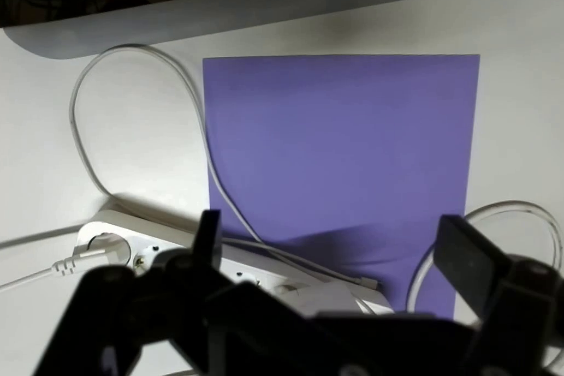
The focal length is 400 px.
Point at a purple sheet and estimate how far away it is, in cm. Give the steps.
Location: (342, 135)
Opposite edges: (220, 182), (467, 182)
Size in pixels = 467 - 220 = 247 px
Actual size ≈ 24.8 cm
Distance = focal length * actual size / size in pixels = 400 * 24.8 / 247 = 40.2 cm
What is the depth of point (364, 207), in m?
0.404
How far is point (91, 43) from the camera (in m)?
0.358
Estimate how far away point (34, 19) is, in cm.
35.8
